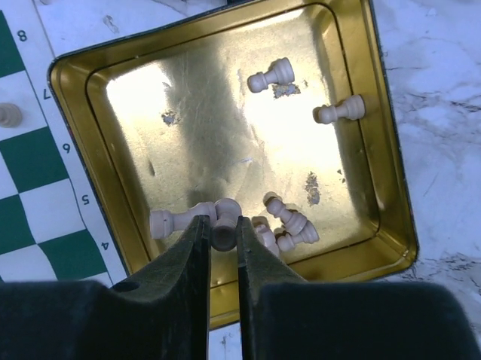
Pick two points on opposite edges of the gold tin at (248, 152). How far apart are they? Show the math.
Actual size ≈ 16.6 cm
Edge pixels: (94, 185), (393, 123)
Apparent size = √((393 − 94)² + (185 − 123)²) = 305 px
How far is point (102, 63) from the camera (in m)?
0.200
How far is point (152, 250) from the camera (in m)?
0.232
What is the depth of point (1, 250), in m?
0.230
